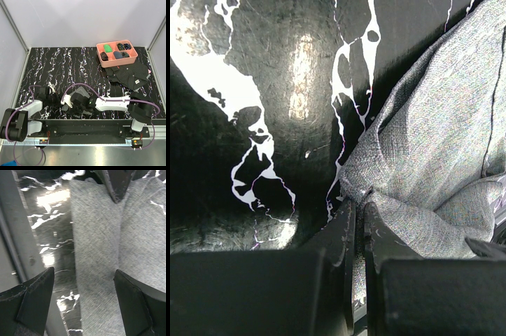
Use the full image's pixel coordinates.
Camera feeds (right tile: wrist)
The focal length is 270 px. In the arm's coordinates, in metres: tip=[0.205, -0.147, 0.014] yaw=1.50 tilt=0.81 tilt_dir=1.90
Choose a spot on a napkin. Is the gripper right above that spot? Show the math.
Napkin: at (442, 140)
Going straight down, the gripper lands at: (362, 206)
Offset right in the image ≈ 0.085 m
Offset up in the image ≈ 0.009 m
Image right, in the arm's axes = (cos(yaw), sin(yaw)) = (cos(1.50), sin(1.50)) = (0.071, 0.997)
Image up, in the arm's axes = (-sin(yaw), cos(yaw)) = (-0.997, 0.071)
Move = offset right * image right + offset up * image up = 0.085 * (0.071, 0.997) + 0.009 * (-0.997, 0.071) = (-0.003, 0.085) m
New position = tip + move = (0.205, -0.147) + (-0.003, 0.085) = (0.202, -0.062) m
Length of the move = sqrt((-0.003)^2 + 0.085^2) = 0.085 m
Lined up (within 0.02 m)? 0.085 >= 0.02, so no
